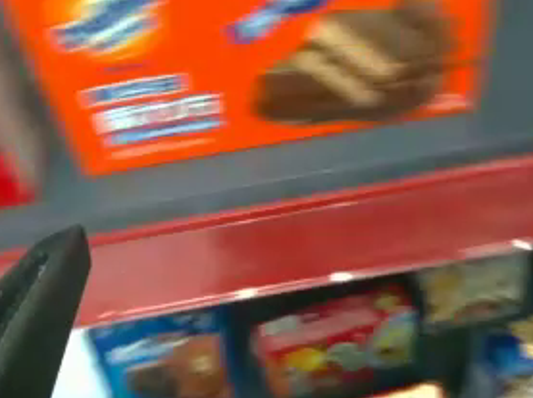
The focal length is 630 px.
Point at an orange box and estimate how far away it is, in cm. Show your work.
Pixel: (218, 43)
Endpoints: (31, 55), (482, 55)
Apparent size = 482 - 31 = 451 px
Physical size ≈ 19.1 cm
Depth = focal length × physical size / apparent size = 630 × 19.1 / 451 = 26.7 cm
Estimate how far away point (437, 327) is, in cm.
69.4
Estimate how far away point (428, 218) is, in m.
0.299
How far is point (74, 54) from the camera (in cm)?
25.2
